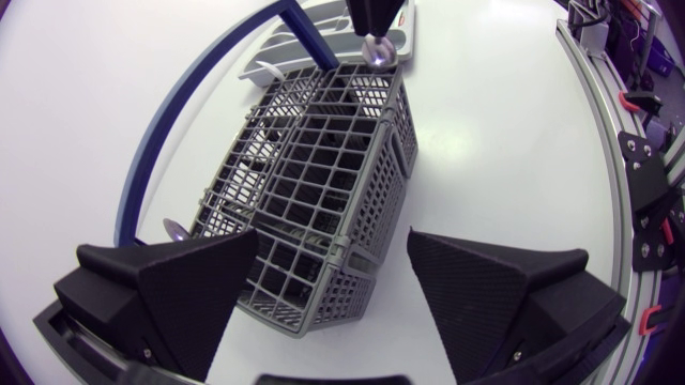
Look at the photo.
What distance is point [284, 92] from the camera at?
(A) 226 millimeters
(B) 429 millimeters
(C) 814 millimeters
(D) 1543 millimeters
A
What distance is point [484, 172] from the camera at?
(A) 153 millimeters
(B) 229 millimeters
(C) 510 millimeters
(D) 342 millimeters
B
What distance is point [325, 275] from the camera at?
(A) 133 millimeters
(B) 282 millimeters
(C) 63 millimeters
A
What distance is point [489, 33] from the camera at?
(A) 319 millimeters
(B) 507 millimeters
A
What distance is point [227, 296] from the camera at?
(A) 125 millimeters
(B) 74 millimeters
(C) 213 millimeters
B
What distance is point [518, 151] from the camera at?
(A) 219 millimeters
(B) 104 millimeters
A
